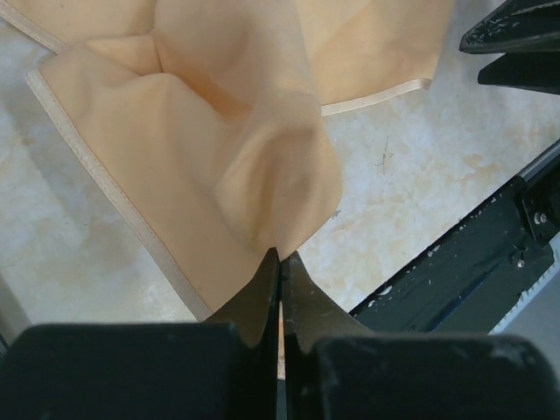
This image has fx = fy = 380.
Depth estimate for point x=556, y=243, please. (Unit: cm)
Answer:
The depth is 42.4 centimeters.
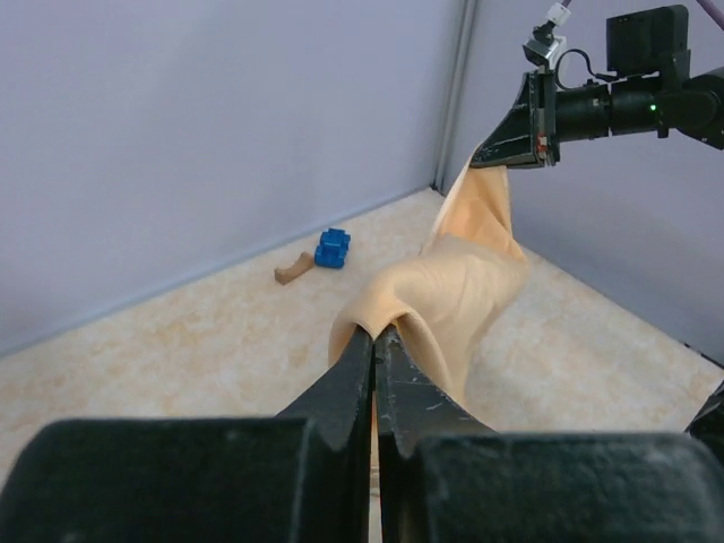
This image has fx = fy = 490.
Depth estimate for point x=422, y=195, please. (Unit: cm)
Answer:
The depth is 115.6 centimeters.
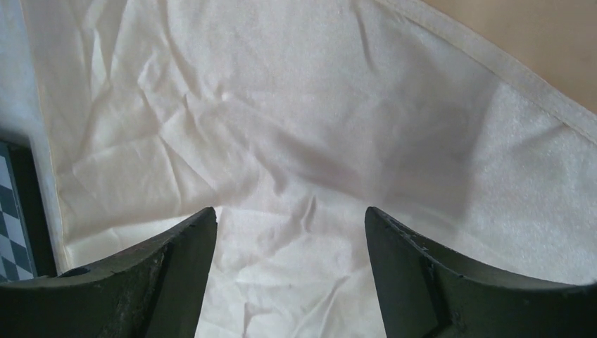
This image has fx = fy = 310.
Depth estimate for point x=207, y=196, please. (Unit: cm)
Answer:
The depth is 22.0 centimeters.
